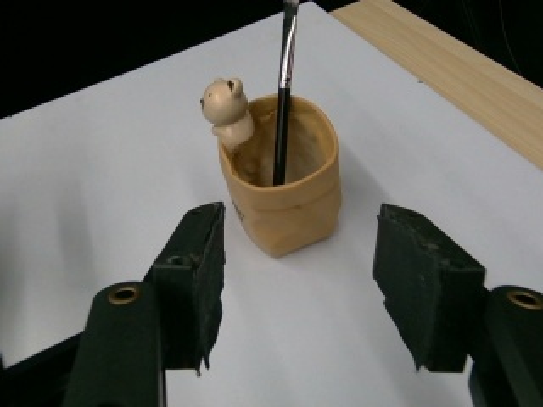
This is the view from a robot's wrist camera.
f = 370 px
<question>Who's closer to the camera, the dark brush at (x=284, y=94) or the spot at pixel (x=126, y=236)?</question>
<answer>dark brush at (x=284, y=94)</answer>
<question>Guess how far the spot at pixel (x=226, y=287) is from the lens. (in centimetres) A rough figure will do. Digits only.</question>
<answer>24</answer>
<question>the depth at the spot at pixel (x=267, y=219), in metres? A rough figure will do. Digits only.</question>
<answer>0.21</answer>
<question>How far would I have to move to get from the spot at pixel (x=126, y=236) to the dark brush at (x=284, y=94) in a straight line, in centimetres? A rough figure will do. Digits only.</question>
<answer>16</answer>
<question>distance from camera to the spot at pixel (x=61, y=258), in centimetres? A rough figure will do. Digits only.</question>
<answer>27</answer>
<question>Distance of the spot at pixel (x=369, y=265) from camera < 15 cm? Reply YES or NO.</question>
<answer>NO.</answer>
